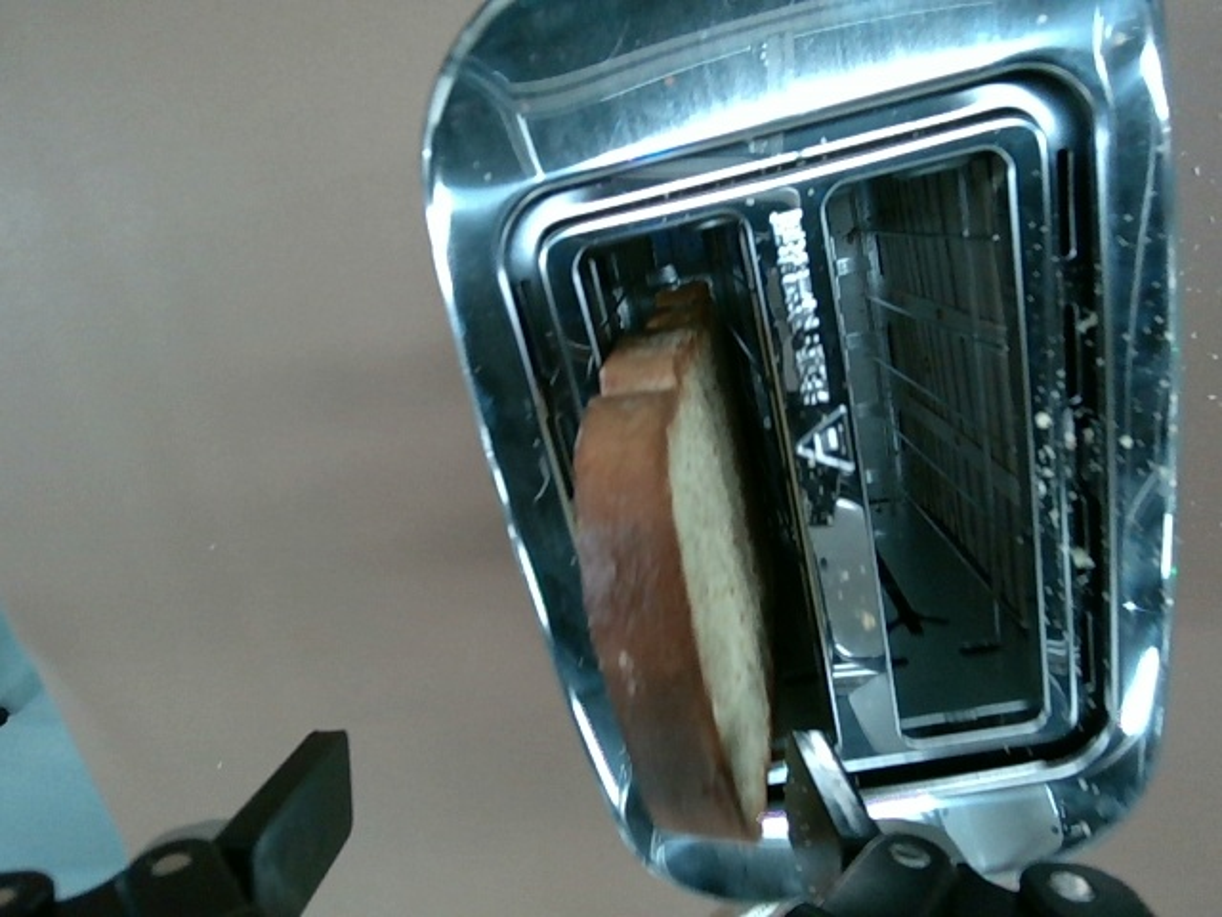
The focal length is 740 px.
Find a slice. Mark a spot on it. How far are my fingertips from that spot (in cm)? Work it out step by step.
Where the fingertips would meet: at (570, 746), depth ≈ 16.4 cm
Slice: at (680, 574), depth ≈ 12.6 cm
Ahead = object depth - fingertip depth = 12.6 - 16.4 = -3.8 cm
Right of the fingertips ≈ 2.1 cm
Down from the fingertips ≈ -4.4 cm
Distance = √(ahead² + right² + down²) = √((-3.8)² + 2.1² + (-4.4)²) = 6.2 cm
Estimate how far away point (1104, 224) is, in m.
0.145
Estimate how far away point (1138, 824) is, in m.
0.410
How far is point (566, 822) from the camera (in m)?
0.434
